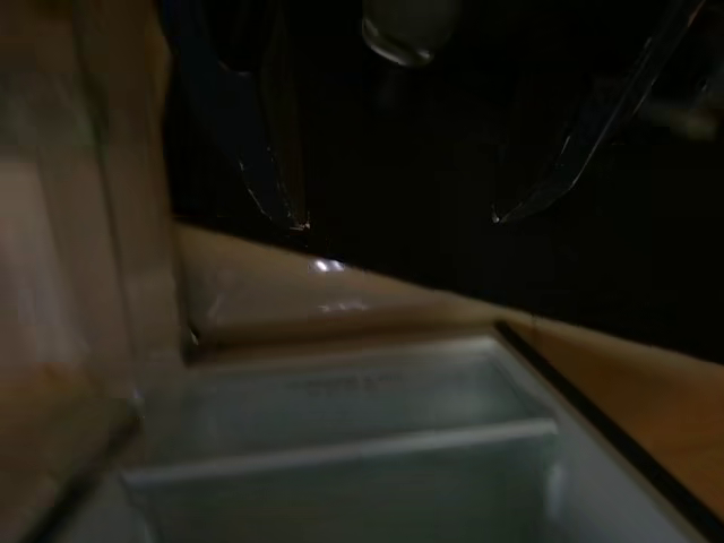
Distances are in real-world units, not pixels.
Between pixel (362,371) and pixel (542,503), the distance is 27.3cm.
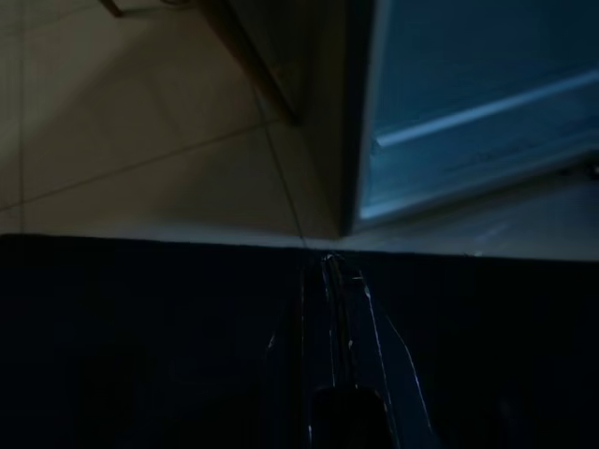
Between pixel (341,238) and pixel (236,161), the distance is 30.2cm.
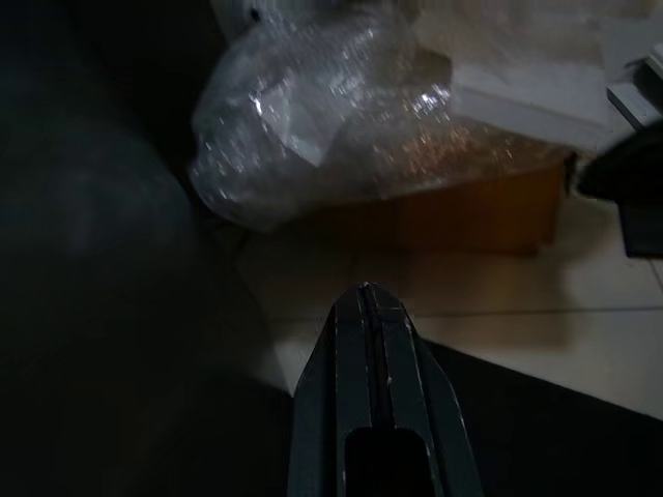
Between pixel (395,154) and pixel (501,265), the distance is 41.0cm.
